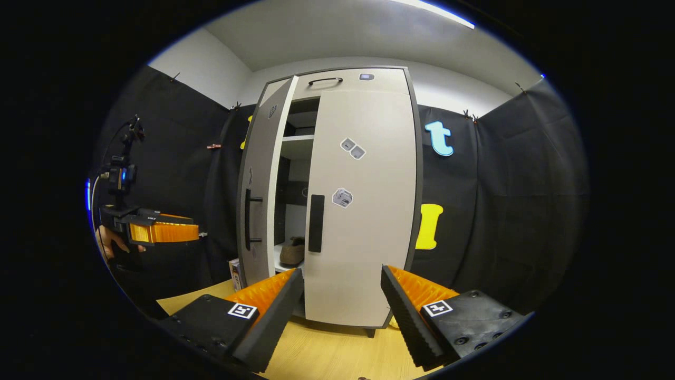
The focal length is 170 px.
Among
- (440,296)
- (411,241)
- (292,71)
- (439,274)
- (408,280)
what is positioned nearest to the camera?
(440,296)

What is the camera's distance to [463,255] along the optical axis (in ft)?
2.69

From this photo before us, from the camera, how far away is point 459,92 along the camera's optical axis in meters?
0.88

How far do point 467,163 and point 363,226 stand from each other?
38.44 inches

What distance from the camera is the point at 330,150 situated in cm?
36.4

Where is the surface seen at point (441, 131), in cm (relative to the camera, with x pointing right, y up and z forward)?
(69.1, 48.4, 90.7)

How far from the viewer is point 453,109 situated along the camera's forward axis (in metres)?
0.89

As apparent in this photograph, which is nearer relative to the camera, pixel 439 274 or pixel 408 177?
pixel 408 177

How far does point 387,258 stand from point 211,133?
128.5 cm

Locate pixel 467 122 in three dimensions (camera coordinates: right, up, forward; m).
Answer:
(0.938, 0.597, 0.840)

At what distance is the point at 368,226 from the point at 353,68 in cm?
58.1

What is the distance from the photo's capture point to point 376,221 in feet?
1.17

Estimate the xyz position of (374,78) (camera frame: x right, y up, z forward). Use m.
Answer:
(0.112, 0.419, 0.405)

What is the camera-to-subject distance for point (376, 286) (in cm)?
35.8

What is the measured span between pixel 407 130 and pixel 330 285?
1.565ft

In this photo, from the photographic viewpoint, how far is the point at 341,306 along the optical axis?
37.0cm

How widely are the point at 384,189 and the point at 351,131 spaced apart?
16.8cm

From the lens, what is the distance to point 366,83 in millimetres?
411

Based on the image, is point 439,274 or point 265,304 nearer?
point 265,304

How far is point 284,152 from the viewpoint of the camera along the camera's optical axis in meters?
0.64

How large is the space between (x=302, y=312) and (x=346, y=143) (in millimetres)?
609

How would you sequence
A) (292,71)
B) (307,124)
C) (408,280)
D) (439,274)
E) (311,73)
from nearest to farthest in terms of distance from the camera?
(408,280) < (311,73) < (307,124) < (439,274) < (292,71)
